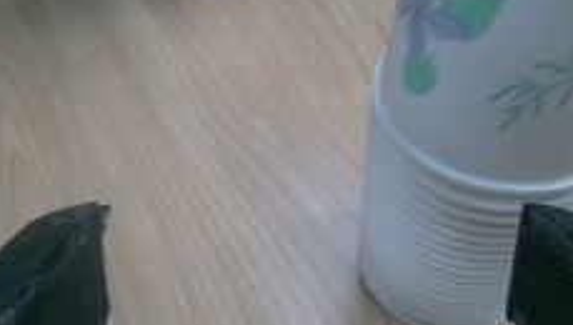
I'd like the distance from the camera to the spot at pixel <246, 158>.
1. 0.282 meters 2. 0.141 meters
1
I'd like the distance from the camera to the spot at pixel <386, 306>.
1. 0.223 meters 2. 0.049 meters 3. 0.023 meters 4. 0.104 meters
1
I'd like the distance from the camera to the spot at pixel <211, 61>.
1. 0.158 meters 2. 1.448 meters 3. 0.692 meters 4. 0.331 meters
4
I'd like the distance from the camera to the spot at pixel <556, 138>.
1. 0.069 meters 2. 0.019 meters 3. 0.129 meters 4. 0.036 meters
3
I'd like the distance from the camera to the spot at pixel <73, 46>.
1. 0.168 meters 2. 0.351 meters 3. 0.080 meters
2
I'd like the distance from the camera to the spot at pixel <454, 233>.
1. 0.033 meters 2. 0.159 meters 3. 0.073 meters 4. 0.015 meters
2
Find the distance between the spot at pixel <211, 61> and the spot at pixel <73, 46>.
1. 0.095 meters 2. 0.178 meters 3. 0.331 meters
1
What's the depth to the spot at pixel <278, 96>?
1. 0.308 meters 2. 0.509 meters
1
